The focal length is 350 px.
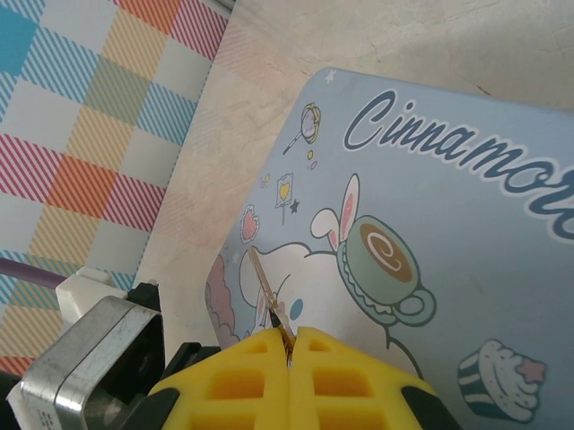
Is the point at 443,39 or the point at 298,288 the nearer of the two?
the point at 298,288

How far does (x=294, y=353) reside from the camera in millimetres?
76

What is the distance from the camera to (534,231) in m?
0.070

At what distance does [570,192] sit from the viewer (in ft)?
0.222

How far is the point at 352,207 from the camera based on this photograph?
11.3 cm

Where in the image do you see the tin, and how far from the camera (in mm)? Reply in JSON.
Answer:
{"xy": [466, 233], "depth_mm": 80}

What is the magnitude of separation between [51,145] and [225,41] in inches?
13.03

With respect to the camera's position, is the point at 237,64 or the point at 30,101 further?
the point at 30,101

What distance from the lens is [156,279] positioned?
0.502 meters

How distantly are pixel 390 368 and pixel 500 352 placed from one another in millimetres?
22

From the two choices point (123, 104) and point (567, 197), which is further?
point (123, 104)

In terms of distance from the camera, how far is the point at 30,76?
53.8cm

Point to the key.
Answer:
[267, 291]

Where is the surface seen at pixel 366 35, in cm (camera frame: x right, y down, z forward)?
(6.4, -13.8, 26.7)

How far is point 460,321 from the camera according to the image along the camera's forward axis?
0.252 feet

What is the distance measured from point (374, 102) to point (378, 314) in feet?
0.237

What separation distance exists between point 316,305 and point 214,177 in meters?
0.343

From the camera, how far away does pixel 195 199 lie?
47.1 centimetres

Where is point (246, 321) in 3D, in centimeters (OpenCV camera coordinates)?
(-1.6, 4.7, 15.7)
